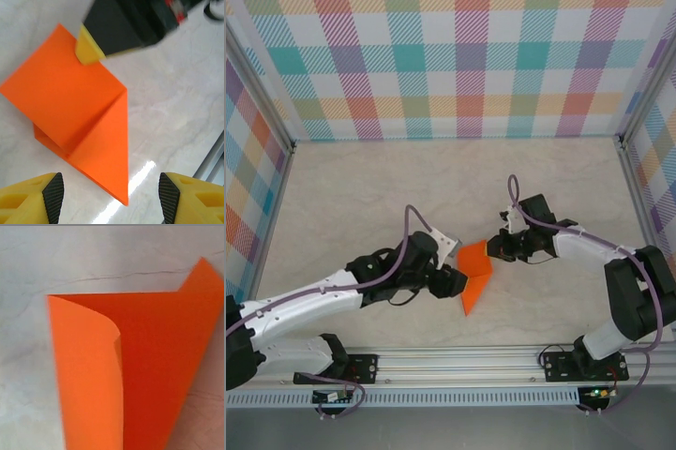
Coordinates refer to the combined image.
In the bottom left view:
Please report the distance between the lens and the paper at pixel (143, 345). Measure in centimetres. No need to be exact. 13 centimetres
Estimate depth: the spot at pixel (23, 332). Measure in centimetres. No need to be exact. 26 centimetres
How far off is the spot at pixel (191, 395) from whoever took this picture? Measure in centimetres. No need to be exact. 16 centimetres
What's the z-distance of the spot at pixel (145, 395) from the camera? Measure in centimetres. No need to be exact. 13 centimetres
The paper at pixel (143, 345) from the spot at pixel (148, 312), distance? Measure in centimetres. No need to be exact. 1 centimetre
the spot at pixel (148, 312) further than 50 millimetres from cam yes
